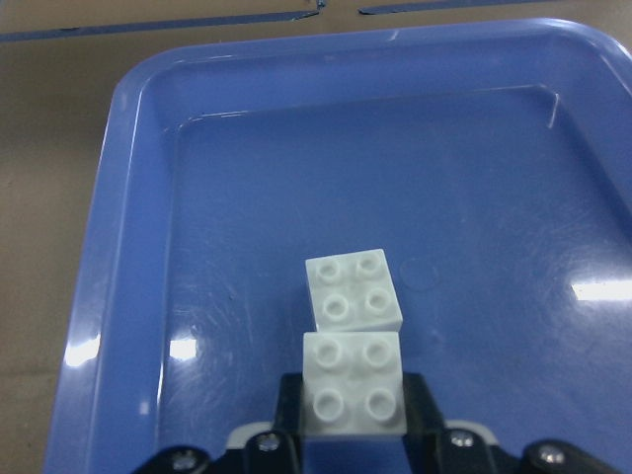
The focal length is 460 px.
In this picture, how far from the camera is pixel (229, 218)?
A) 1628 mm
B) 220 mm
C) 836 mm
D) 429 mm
B)
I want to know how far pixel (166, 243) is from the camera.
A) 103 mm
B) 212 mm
B)
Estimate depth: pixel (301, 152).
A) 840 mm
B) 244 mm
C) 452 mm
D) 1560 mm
B)
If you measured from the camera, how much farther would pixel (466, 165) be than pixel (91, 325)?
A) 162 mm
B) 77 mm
B)
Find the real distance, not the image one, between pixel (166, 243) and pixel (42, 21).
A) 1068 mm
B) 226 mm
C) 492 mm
B)
